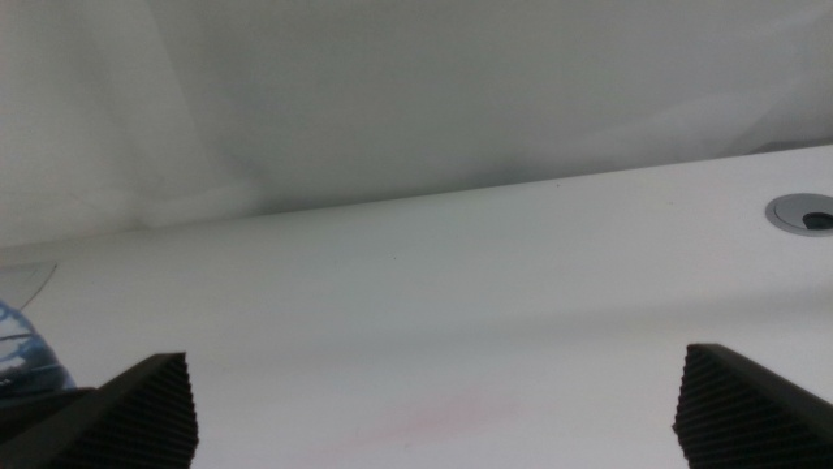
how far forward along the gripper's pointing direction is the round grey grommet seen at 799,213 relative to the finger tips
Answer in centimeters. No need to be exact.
31
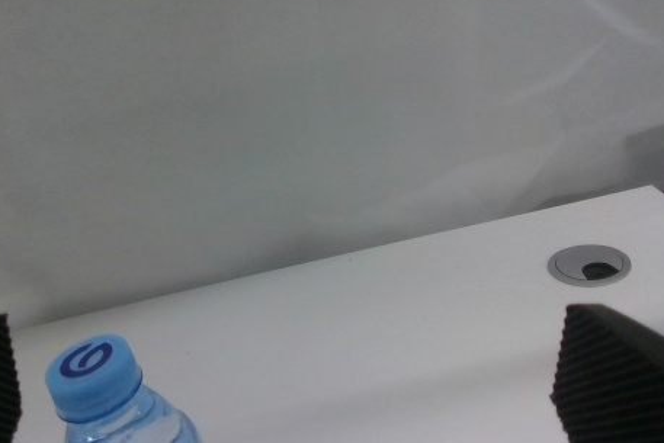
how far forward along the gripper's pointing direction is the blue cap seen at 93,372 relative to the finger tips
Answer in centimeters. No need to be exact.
9
